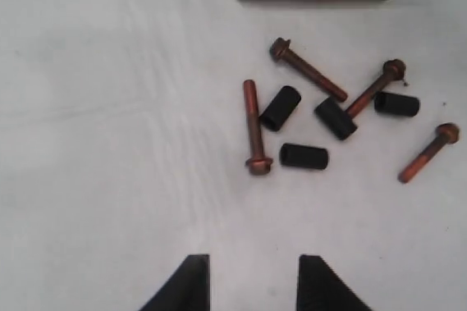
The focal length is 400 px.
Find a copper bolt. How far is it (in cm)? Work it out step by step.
Location: (448, 132)
Endpoints: (399, 175), (457, 126)
Span in the image = sqrt((457 - 399)**2 + (175 - 126)**2) = 76 px
Physical span ~ 6.6 cm
Depth = focal length * physical span / span in the image = 400 * 6.6 / 76 = 34.7 cm
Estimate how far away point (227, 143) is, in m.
0.302
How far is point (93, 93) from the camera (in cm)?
27.8
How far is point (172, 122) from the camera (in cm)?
29.2
